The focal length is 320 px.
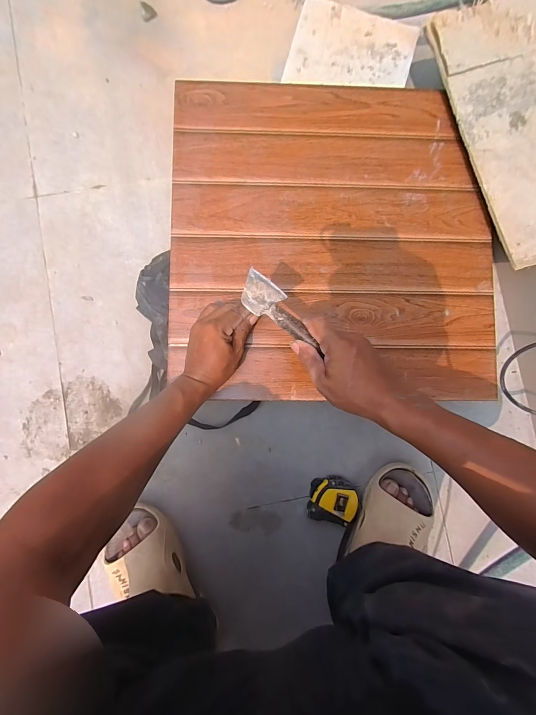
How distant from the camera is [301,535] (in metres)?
0.529

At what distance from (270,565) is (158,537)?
18.9 cm

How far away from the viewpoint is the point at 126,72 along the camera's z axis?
0.578 meters

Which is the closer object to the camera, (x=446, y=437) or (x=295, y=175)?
(x=446, y=437)

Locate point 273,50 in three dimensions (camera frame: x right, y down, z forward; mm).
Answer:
(9, -554, 571)

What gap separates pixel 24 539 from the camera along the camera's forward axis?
22.1 centimetres

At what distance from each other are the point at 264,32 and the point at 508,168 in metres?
0.492

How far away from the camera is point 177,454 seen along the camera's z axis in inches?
20.99

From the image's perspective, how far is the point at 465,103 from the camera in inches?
18.48

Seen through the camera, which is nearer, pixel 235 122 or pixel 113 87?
pixel 235 122

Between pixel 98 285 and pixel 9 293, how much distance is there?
15.0 centimetres

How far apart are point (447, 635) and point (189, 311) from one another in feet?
1.403

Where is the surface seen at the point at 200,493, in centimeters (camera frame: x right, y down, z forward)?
(-11.3, 22.8, 53.0)

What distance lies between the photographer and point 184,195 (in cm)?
47.9

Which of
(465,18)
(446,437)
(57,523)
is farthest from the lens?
(465,18)

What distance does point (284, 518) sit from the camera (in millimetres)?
530

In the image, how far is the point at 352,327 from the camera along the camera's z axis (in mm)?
474

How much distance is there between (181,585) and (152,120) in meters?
0.774

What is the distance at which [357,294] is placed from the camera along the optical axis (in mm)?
477

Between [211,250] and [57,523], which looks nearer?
[57,523]

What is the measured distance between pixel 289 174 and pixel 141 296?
0.297 metres

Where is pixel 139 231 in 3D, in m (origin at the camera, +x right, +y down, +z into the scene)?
(-0.226, -0.223, 0.558)

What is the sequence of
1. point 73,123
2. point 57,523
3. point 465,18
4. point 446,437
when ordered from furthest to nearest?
point 73,123, point 465,18, point 446,437, point 57,523
